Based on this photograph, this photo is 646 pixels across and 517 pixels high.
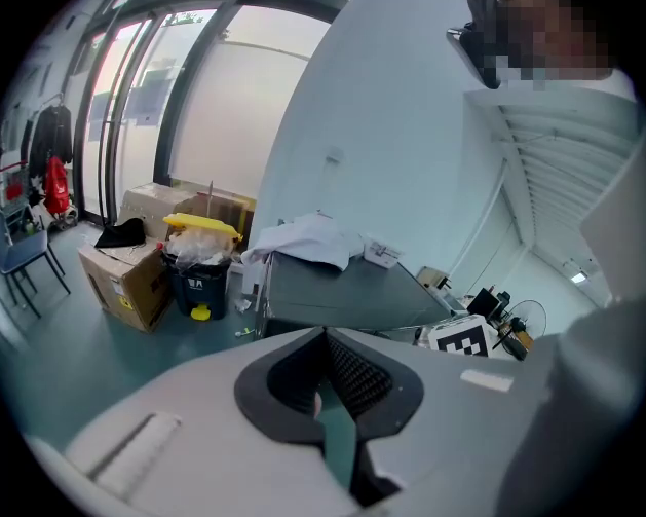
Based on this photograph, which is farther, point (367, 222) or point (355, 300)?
point (367, 222)

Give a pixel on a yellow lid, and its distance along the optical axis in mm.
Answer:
(204, 224), 583 mm

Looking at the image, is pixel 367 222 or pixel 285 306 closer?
pixel 285 306

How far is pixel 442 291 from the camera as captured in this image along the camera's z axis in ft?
5.31

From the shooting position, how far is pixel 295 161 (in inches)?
31.20

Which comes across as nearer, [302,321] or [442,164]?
[302,321]

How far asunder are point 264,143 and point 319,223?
982mm

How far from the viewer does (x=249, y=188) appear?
1115 millimetres

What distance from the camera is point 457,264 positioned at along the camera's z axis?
63.90 inches

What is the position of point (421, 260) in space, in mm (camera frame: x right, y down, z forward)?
(1006, 22, 1436)

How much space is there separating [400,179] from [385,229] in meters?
0.39

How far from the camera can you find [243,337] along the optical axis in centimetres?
89.0

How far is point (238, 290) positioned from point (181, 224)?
0.73 metres

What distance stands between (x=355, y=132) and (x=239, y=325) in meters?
1.44

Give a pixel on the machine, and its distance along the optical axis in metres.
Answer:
(341, 294), 0.325 metres

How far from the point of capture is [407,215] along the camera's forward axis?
1119 millimetres

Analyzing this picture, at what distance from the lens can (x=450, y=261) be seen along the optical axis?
159.3 cm

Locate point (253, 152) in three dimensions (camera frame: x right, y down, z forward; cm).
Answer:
(-51.7, -78.6, 96.5)

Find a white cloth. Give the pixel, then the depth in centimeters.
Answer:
[305,239], 37.6 centimeters

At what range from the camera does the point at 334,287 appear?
13.39 inches
